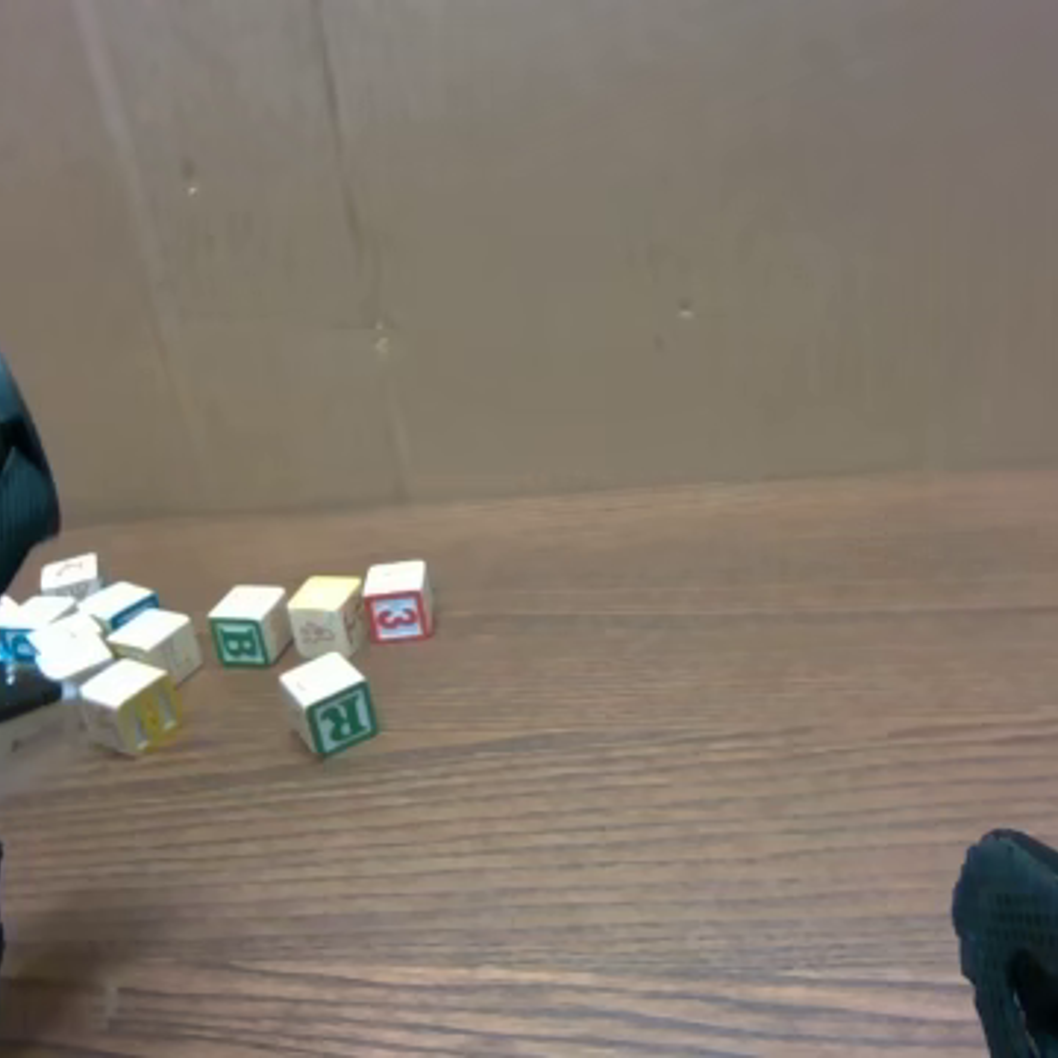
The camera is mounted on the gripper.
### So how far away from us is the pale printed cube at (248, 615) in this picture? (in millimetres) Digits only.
477

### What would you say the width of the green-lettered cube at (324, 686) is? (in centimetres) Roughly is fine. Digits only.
3

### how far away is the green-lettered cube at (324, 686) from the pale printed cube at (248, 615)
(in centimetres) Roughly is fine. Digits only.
9

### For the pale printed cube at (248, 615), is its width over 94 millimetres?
No

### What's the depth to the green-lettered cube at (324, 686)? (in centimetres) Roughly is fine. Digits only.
41

